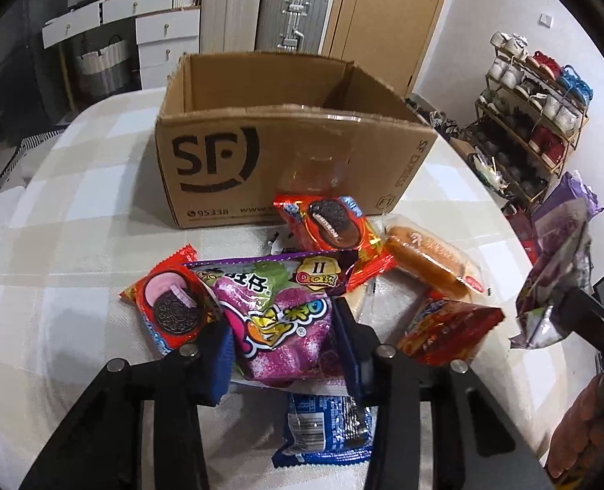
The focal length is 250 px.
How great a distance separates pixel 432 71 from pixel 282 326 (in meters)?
3.576

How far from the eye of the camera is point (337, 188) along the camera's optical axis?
0.207 meters

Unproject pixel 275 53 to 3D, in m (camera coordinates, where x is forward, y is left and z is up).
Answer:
(0.255, 0.031, 0.248)

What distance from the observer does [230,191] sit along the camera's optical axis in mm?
185

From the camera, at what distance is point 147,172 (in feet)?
0.806

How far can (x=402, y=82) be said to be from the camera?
95.70 inches

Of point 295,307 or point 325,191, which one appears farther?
point 325,191

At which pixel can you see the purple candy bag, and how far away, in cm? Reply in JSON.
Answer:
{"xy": [279, 313], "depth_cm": 11.1}

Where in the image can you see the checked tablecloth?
(69, 234)

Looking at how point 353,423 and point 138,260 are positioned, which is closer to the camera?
point 353,423

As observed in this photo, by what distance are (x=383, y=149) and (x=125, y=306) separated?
236 mm

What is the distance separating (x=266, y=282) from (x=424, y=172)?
0.317 m

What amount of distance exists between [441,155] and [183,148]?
1.406 ft

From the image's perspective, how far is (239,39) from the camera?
1.141 meters

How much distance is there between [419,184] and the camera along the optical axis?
1.008 ft

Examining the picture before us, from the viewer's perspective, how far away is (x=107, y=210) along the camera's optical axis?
205 mm

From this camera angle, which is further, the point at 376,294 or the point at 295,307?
the point at 376,294

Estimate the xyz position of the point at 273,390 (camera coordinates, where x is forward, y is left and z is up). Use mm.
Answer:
(143, 18, -95)

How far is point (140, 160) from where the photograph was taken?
257 millimetres

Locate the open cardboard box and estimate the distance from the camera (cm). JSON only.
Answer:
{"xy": [279, 144], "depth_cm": 15.8}
